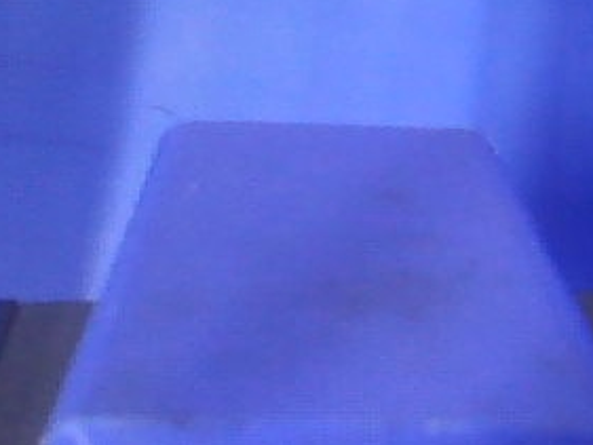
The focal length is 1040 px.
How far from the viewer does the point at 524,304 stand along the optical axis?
0.281 ft

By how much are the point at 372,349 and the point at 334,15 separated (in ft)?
1.00

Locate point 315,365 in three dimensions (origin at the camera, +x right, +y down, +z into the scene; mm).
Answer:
(1, 10, 78)

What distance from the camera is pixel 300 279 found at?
3.47 inches

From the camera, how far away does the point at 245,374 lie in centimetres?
7.7

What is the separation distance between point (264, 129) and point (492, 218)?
0.099ft

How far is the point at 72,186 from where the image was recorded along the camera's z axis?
1.176ft

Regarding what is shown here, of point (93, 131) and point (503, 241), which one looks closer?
point (503, 241)

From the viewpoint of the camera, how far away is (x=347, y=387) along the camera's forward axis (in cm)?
7.6

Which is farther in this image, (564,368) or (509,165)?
(509,165)

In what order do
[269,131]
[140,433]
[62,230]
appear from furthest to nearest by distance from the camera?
[62,230] → [269,131] → [140,433]

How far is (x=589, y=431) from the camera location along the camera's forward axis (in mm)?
72

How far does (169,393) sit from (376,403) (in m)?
0.01

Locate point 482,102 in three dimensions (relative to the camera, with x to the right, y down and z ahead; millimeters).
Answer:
(67, -43, 373)

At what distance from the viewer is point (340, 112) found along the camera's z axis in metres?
0.37

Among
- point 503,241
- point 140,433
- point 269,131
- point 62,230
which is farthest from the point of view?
point 62,230

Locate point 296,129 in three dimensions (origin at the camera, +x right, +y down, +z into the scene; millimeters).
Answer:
(0, -10, 115)

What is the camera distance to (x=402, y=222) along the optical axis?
9.7cm

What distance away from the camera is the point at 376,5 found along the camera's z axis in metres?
0.38

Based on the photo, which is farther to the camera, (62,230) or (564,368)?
(62,230)

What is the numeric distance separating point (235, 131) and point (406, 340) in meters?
0.04

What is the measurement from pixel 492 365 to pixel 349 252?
0.02 m
